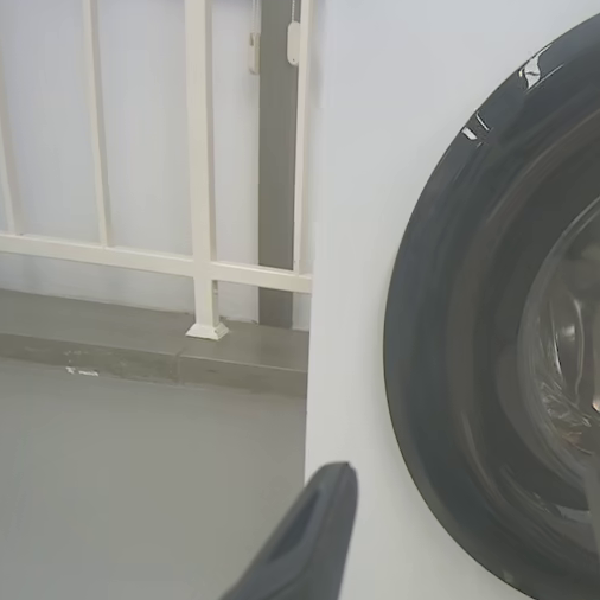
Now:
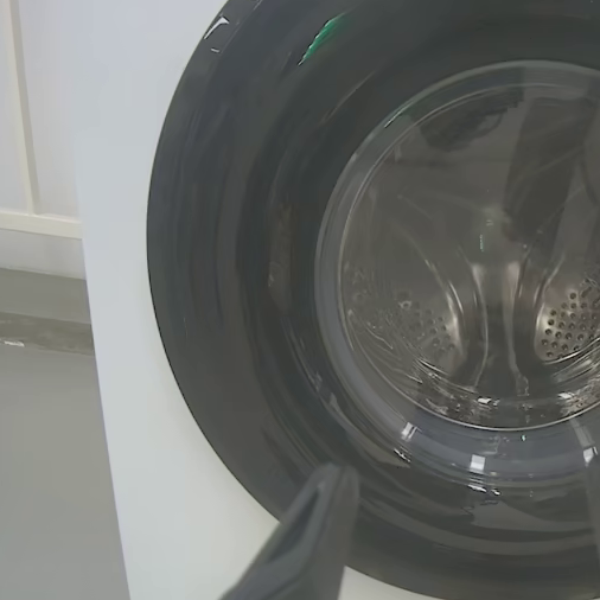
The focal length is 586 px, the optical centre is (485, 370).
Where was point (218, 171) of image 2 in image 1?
[465, 237]
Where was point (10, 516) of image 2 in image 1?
[122, 545]
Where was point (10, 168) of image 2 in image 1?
[89, 201]
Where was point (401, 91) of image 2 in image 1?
out of view
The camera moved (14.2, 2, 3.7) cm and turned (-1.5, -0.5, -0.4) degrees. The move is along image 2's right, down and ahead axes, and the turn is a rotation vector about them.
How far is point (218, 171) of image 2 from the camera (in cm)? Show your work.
Same point in image 1: (465, 237)
Lens distortion: small
Without the rotation = (465, 237) rotated by (1.5, 0.5, 0.4) degrees = (471, 221)
Parallax in x = 471 - 218 = 253 px
Pixels from centre = 471 - 485 = -14 px
Depth = (focal length * move right - pixels from centre * move ahead) / parallax = (586 * 14.2 - (-14) * 3.7) / 253 = (8321.2 - (-51.8)) / 253 = 8373 / 253 = 33.1 cm
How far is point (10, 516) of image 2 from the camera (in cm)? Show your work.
Same point in image 1: (122, 545)
Lens distortion: too large to triangulate
Depth ~ 75.4 cm
